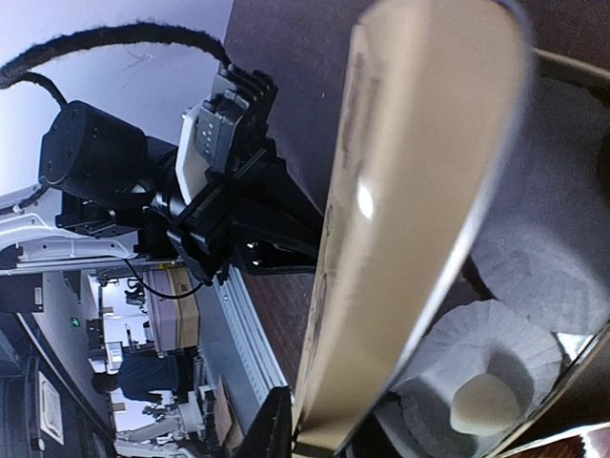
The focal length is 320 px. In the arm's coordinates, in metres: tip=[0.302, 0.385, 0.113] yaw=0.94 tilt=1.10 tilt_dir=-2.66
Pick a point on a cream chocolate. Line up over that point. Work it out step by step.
Cream chocolate: at (481, 406)
Spot straight below the gripper: (475, 337)
Gap right in the picture ≈ 0.016 m
Gap up in the picture ≈ -0.028 m
Picture right, in the arm's axes = (cos(yaw), sin(yaw)) = (cos(0.94), sin(0.94)) = (0.590, 0.808)
Picture up, in the arm's axes = (-sin(yaw), cos(yaw)) = (-0.808, 0.590)
Move = gap right · picture right + gap up · picture up = 0.016 · (0.590, 0.808) + (-0.028) · (-0.808, 0.590) = (0.032, -0.004) m
New position = tip + move = (0.302, 0.385) + (0.032, -0.004) = (0.334, 0.381) m
Length of the move = √(0.032² + (-0.004)²) = 0.032 m
Lined up before moving (within 0.02 m)? 0.032 ≥ 0.02, so no
